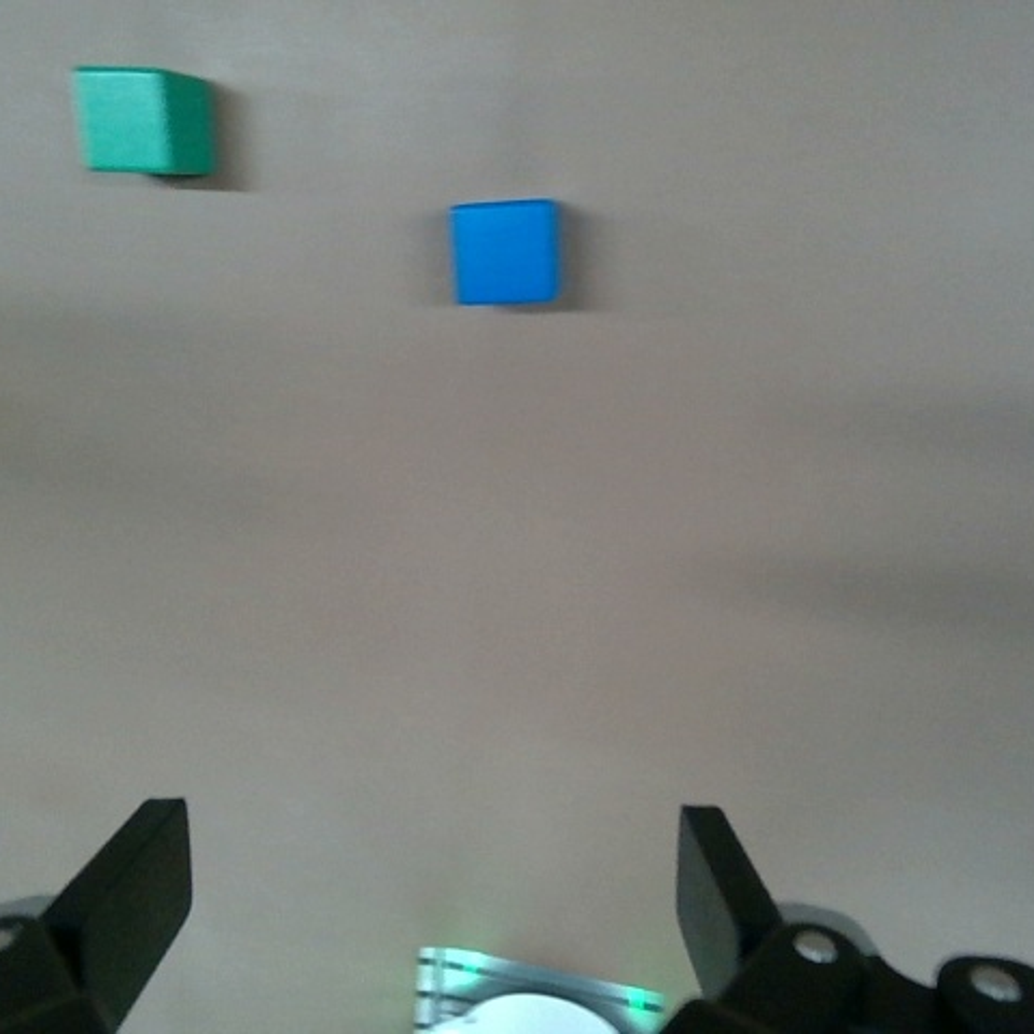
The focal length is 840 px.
The blue cube @ (505, 242) has a width of 5 cm.
For the green cube @ (145, 119), the width is 7 cm.
The estimated depth of the green cube @ (145, 119) from the camera is 42 cm.
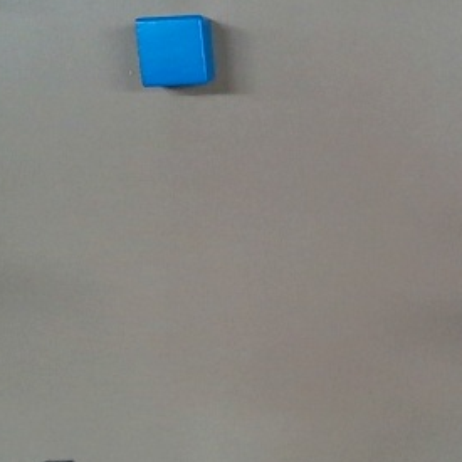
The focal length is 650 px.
The estimated depth of the blue cube @ (173, 44) from the camera is 48 cm.
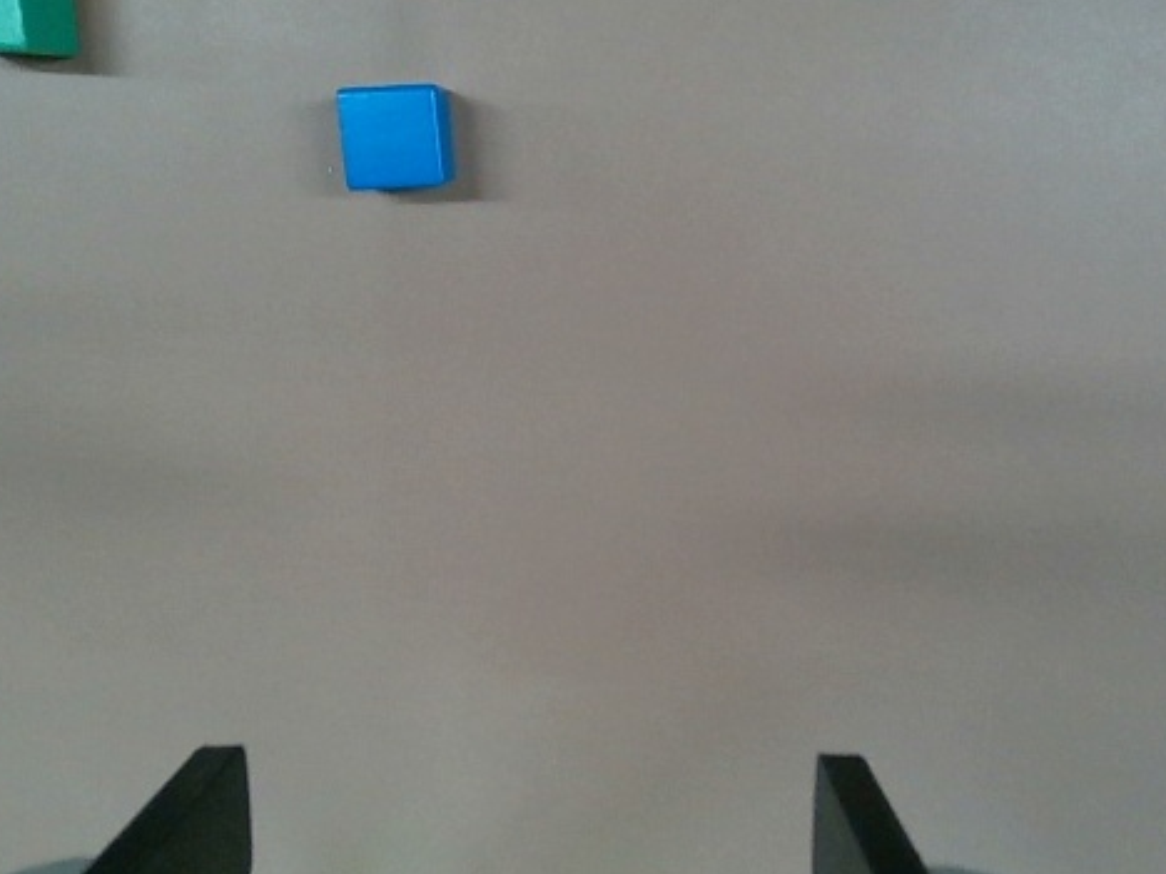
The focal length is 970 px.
The estimated depth of the blue cube @ (392, 123) from the camera is 48 cm.
